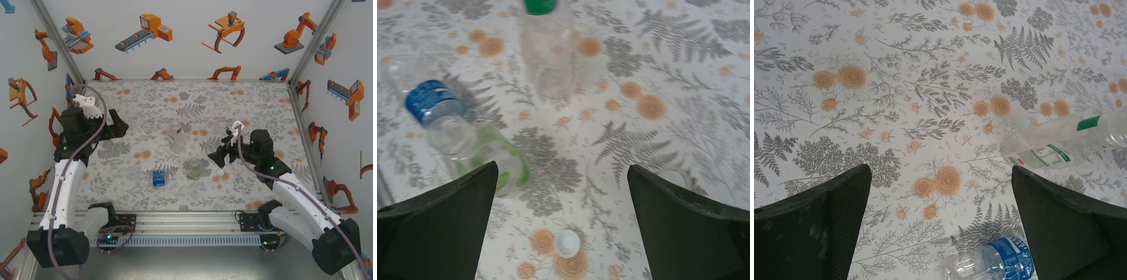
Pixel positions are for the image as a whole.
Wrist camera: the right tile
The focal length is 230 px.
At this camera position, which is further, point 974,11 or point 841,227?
point 974,11

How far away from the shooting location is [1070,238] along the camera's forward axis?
8.3 centimetres

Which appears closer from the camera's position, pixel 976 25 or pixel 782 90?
pixel 782 90

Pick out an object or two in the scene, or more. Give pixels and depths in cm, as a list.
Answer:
- blue-labelled bottle (996, 262): 32.3 cm

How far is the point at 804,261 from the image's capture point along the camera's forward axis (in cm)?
7.9

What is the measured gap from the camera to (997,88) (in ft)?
1.41

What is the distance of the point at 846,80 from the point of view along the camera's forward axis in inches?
13.72

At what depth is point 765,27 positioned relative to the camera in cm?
32.7

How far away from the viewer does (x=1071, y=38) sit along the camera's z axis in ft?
1.70

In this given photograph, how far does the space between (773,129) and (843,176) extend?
0.26 metres

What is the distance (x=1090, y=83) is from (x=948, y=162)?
15.32 inches

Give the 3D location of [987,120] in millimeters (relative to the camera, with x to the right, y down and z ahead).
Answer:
(89, -36, 412)

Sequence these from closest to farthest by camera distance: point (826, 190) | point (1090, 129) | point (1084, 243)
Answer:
point (1084, 243)
point (826, 190)
point (1090, 129)

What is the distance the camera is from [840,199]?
0.10 metres

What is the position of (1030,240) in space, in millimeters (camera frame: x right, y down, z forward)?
(48, 52, 119)

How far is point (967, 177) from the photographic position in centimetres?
38.1

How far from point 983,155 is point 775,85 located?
13.16 inches

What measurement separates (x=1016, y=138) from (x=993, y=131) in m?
0.05
